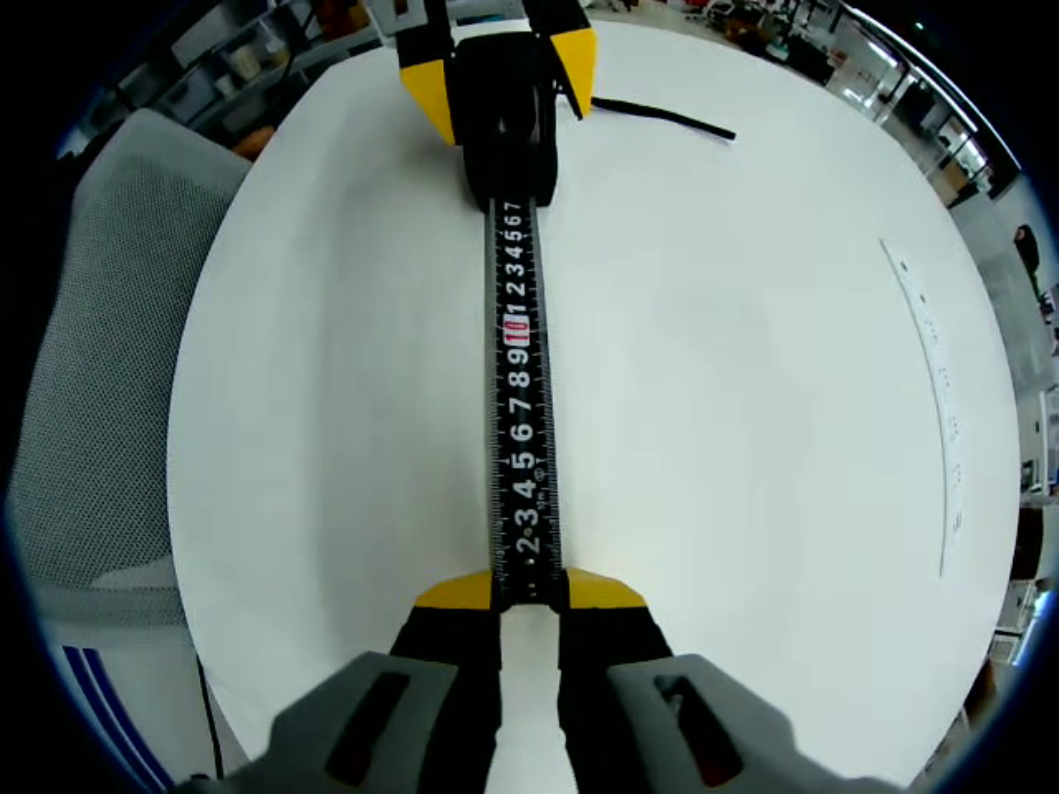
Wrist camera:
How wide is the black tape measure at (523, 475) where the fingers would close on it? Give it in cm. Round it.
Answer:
2
